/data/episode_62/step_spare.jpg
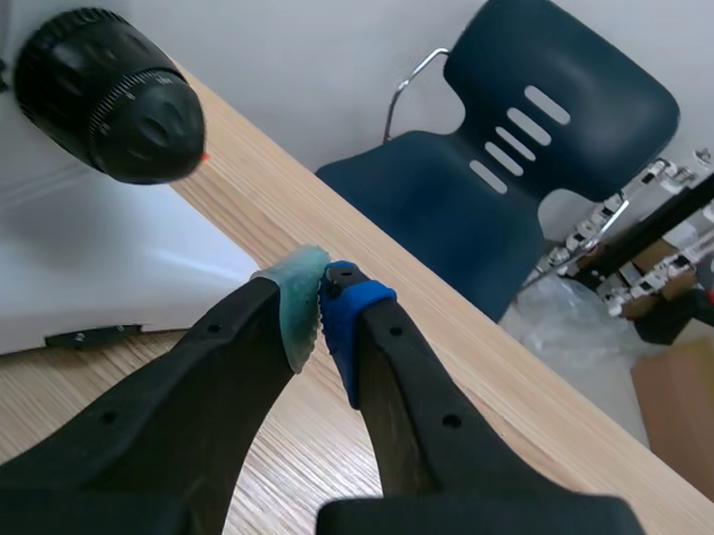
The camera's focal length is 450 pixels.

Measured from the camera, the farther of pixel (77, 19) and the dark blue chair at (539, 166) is the dark blue chair at (539, 166).
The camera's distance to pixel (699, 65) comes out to 42in.
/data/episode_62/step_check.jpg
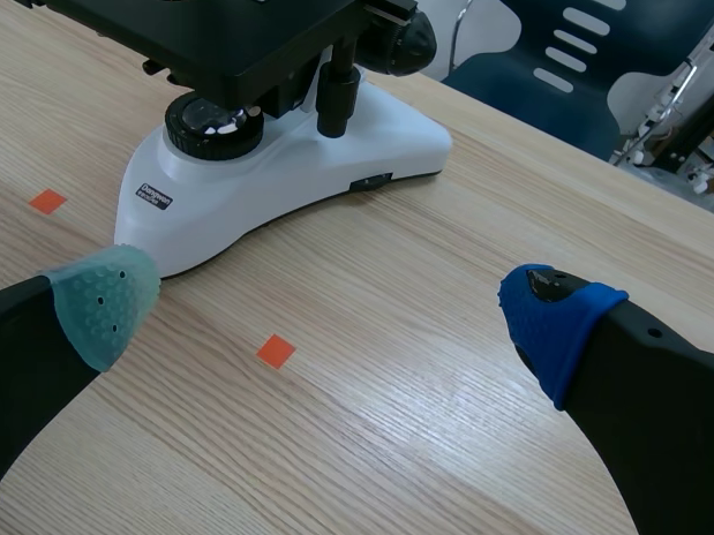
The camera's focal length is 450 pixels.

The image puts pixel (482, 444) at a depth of 12in.
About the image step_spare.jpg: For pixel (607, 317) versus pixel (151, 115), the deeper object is pixel (607, 317).
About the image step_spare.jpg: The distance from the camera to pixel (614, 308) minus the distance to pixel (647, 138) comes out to 30in.
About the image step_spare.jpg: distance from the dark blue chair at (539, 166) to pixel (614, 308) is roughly 34in
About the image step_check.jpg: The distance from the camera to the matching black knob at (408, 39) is 12in.
